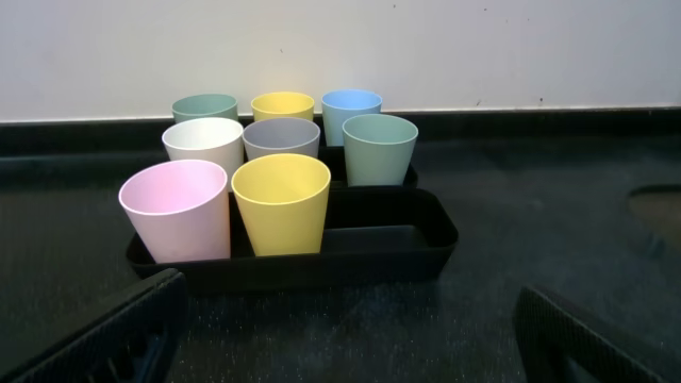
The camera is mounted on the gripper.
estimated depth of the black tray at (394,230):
13 inches
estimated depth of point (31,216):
14 inches
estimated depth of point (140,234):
10 inches
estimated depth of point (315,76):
18 inches
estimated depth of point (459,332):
10 inches
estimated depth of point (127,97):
18 inches
